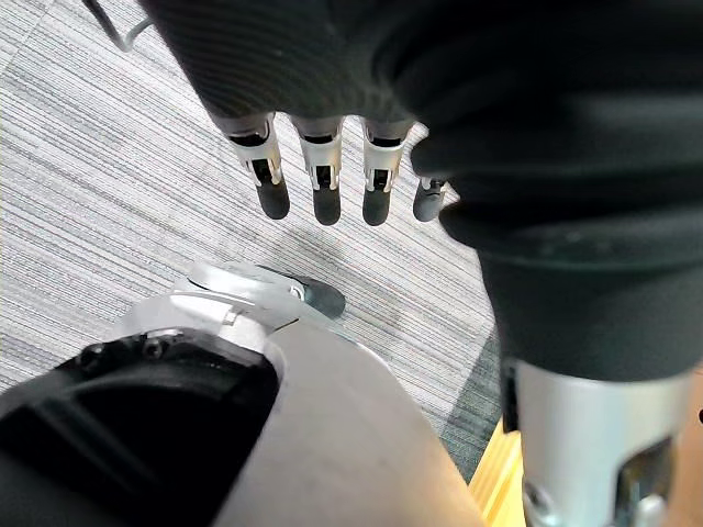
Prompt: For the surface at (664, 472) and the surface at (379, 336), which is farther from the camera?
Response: Seen from the camera, of the surface at (664, 472) and the surface at (379, 336) the further one is the surface at (379, 336).

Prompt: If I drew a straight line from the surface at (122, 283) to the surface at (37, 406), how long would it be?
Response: The segment joining the surface at (122, 283) and the surface at (37, 406) has a length of 0.56 metres.

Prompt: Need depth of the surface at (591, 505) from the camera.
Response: From the lens, the surface at (591, 505) is about 0.06 metres away.

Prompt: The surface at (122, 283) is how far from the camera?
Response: The distance from the camera to the surface at (122, 283) is 0.53 metres.

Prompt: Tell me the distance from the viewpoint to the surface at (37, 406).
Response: From the viewpoint of this photo, the surface at (37, 406) is 0.07 metres away.

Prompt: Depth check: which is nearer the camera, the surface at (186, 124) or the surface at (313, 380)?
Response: Between the surface at (186, 124) and the surface at (313, 380), the lens is nearest to the surface at (313, 380).

